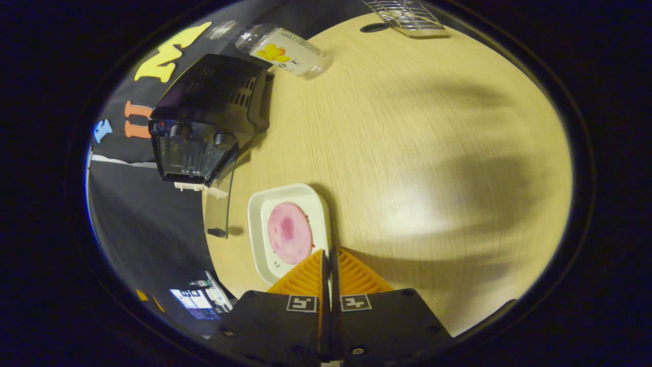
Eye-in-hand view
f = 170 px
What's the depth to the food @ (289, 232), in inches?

Approx. 6.6 inches

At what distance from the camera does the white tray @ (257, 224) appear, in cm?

Approx. 20.8 centimetres

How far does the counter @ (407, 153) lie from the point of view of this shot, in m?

Approx. 0.110 metres

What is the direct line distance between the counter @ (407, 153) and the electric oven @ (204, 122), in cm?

Approx. 23.5 centimetres

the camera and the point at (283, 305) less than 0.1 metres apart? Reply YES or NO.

YES

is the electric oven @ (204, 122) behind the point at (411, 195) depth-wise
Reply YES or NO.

YES

